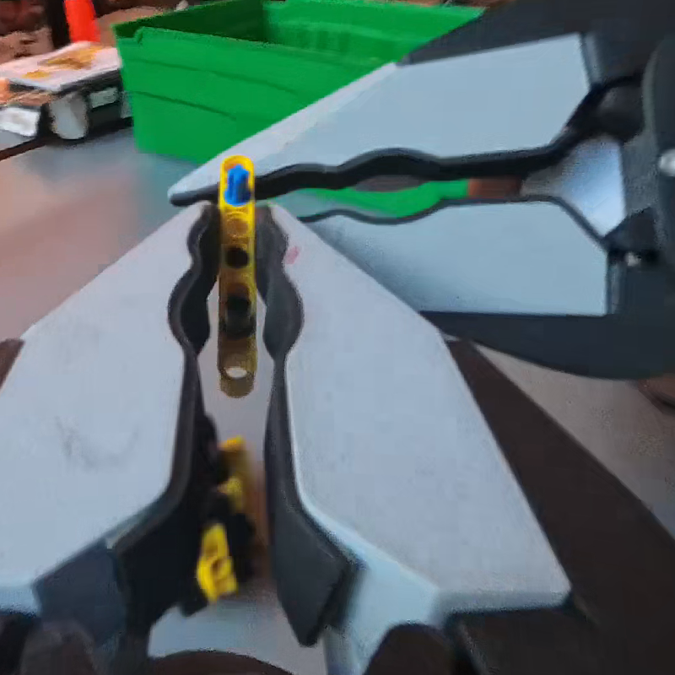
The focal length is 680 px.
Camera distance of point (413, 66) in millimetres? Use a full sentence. Point (413, 66) appears at a camera distance of 156mm.
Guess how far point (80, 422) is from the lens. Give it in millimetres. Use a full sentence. From the lens, point (80, 422) is about 80mm away.
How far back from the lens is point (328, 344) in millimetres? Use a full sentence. The camera's distance to point (328, 344) comes out to 95mm.
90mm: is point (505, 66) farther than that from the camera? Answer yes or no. yes
